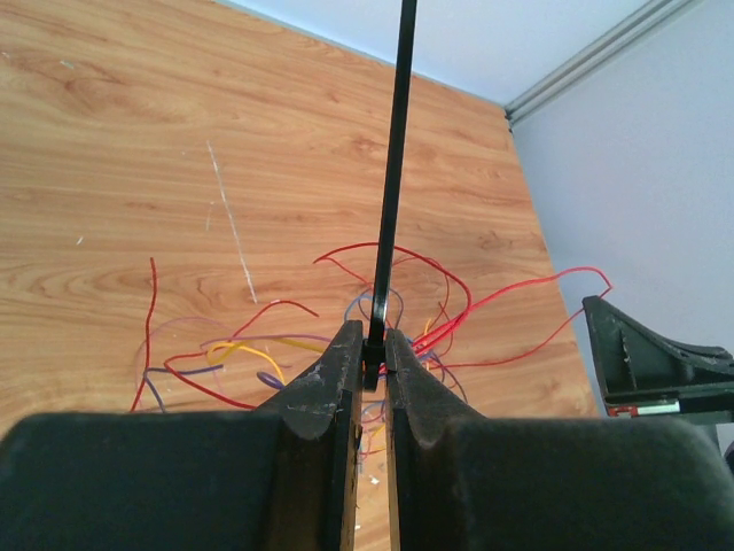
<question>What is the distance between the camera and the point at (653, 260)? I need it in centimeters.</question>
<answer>70.9 centimeters</answer>
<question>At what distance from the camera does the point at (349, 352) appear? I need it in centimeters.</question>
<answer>11.5 centimeters</answer>
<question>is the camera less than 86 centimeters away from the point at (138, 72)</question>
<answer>yes</answer>
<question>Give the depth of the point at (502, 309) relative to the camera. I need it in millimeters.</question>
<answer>640 millimeters</answer>
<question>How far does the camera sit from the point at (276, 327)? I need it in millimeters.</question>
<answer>420 millimeters</answer>
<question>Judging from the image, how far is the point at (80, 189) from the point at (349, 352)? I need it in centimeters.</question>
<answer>34.2 centimeters</answer>
